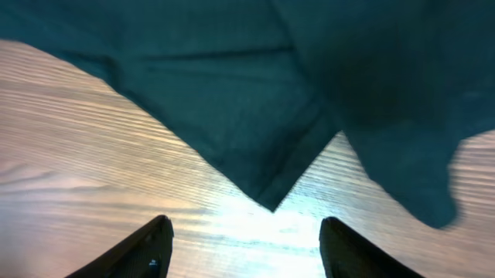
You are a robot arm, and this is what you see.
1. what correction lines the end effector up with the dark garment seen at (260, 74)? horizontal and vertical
Right by 1.0 cm / up by 3.8 cm
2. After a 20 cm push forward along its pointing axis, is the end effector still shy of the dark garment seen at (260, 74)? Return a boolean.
False
